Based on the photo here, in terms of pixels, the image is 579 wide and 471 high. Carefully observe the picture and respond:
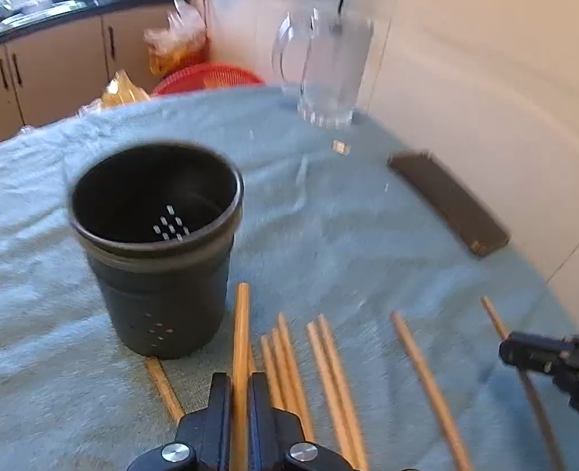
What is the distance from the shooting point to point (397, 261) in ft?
0.96

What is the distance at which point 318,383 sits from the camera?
19.8 centimetres

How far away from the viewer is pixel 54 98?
1041 millimetres

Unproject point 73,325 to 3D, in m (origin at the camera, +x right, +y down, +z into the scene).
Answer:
(-0.140, 0.055, 0.190)

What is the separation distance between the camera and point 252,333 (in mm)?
216

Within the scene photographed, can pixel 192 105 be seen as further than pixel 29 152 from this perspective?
Yes

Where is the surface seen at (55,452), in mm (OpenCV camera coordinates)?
(-126, 115, 130)

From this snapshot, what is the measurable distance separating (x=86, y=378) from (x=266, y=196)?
0.21 meters

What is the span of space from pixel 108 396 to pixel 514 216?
55.4cm

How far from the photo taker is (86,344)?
0.18 m

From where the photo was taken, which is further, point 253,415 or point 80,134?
point 80,134

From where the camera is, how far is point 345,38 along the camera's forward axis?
385 mm

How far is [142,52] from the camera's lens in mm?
1144

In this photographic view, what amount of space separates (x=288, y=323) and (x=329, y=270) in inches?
2.39

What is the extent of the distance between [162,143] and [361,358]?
17.8 cm

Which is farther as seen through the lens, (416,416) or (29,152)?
(29,152)

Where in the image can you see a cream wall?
[525, 103]

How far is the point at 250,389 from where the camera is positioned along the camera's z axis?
10.6 centimetres
